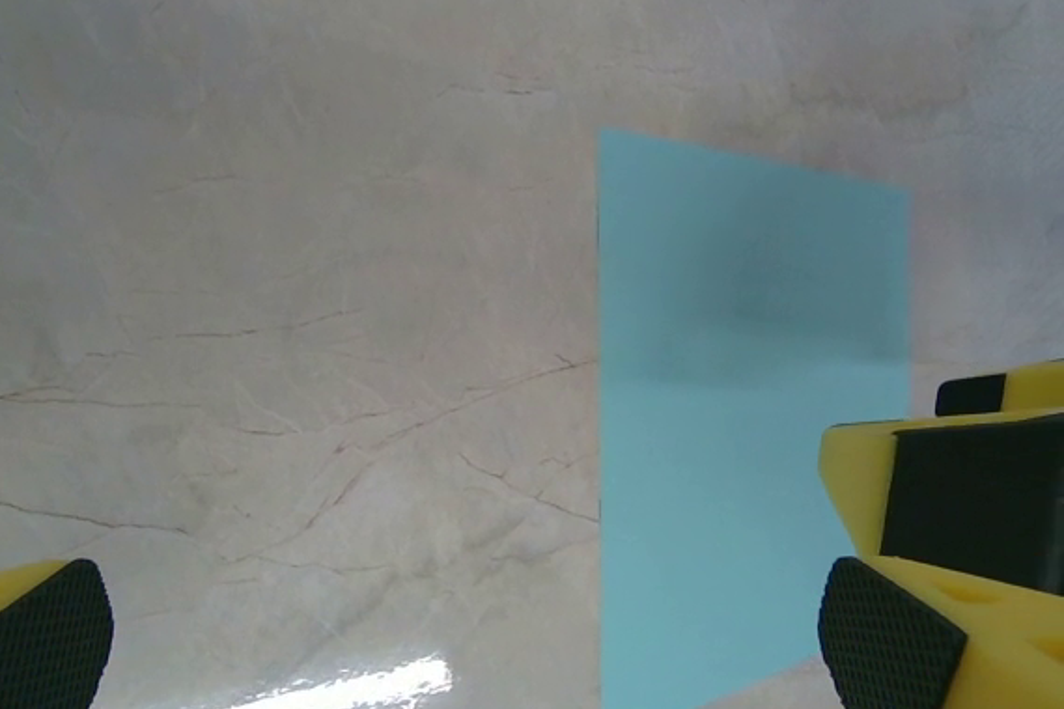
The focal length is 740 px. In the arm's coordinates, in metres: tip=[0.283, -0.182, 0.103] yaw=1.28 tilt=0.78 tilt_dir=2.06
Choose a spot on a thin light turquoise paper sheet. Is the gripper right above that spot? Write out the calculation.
Thin light turquoise paper sheet: at (755, 275)
Going straight down, the gripper lands at: (240, 499)
Offset right in the picture: about 0.185 m
Offset up in the picture: about 0.062 m
Picture right, in the arm's axes = (cos(yaw), sin(yaw)) = (cos(1.28), sin(1.28)) = (0.287, 0.958)
Picture up, in the arm's axes = (-sin(yaw), cos(yaw)) = (-0.958, 0.287)
Move = offset right * picture right + offset up * picture up = 0.185 * (0.287, 0.958) + 0.062 * (-0.958, 0.287) = (-0.006, 0.195) m
New position = tip + move = (0.283, -0.182) + (-0.006, 0.195) = (0.277, 0.013) m
Length of the move = sqrt((-0.006)^2 + 0.195^2) = 0.195 m
Lined up (within 0.02 m)? 0.195 >= 0.02, so no
